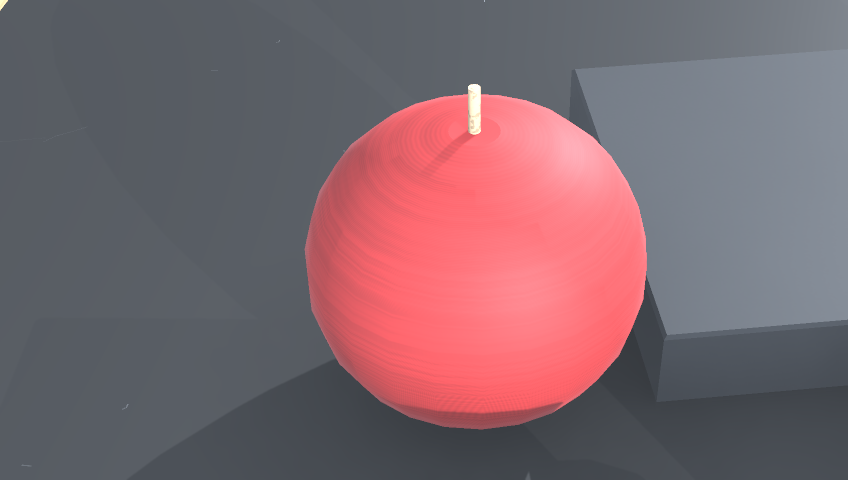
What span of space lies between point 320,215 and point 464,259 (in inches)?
1.49

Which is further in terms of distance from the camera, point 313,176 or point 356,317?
point 313,176

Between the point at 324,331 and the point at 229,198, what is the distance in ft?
0.320

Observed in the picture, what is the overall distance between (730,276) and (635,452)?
46 mm

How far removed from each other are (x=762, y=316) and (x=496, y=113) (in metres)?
0.075

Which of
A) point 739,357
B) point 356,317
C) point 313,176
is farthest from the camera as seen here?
point 313,176

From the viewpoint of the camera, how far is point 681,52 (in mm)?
408

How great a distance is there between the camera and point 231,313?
319 mm

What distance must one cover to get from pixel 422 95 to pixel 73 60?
4.53 inches

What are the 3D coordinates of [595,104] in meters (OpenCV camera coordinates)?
(0.046, -0.037, 0.349)

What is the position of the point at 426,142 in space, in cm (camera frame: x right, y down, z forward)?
(0.1, -1.9, 25.7)

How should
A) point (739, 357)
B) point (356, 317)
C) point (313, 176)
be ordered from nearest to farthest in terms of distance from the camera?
point (356, 317) → point (739, 357) → point (313, 176)

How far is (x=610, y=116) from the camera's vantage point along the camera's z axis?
0.344 meters

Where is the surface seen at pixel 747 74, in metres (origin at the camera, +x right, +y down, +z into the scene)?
(0.090, -0.046, 0.359)

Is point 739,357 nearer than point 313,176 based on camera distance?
Yes

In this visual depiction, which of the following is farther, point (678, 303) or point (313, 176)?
point (313, 176)

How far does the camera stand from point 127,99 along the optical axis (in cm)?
39.6

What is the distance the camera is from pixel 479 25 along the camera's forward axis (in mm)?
425

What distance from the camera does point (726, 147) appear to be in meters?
0.332

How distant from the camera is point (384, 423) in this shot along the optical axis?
0.948 feet

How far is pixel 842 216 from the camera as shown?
30.8 cm

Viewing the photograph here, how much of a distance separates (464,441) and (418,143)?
6.9 cm

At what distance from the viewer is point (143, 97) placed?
397 millimetres
